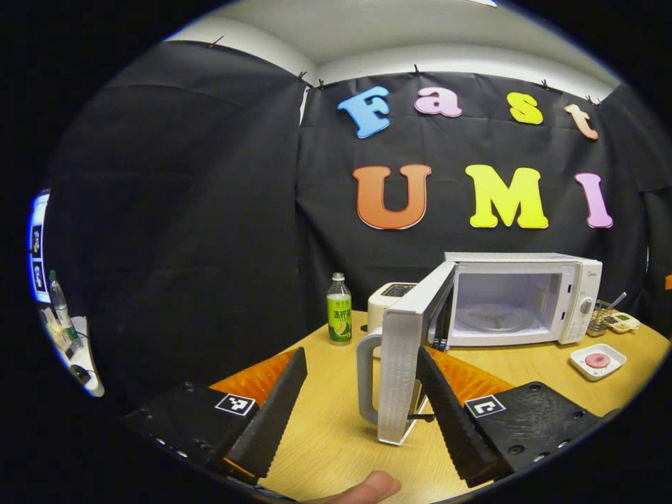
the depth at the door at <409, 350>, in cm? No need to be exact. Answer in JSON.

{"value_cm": 12}

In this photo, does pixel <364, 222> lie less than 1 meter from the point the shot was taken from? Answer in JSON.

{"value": true}

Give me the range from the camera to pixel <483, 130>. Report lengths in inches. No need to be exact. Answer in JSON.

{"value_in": 25}

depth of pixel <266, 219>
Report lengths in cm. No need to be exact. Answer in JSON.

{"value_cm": 79}

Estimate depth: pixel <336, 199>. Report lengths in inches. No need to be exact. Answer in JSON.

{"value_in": 33}

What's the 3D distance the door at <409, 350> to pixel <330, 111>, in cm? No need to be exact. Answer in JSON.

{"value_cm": 111}

